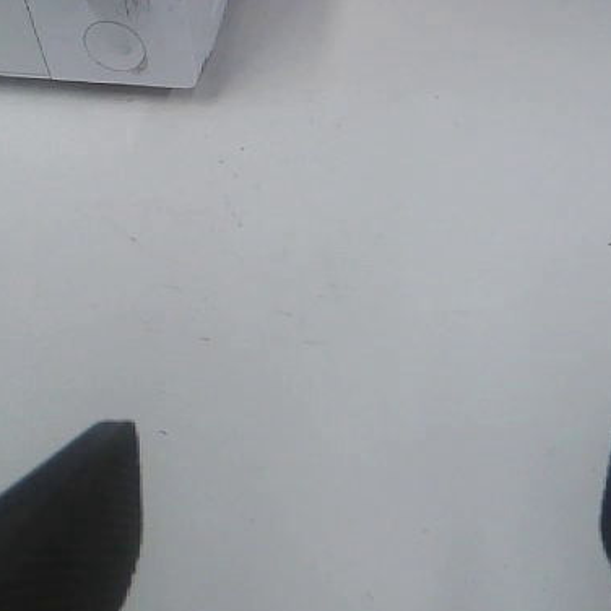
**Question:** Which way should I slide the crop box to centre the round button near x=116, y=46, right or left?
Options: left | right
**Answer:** left

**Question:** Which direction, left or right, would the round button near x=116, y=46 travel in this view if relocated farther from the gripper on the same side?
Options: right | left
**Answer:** left

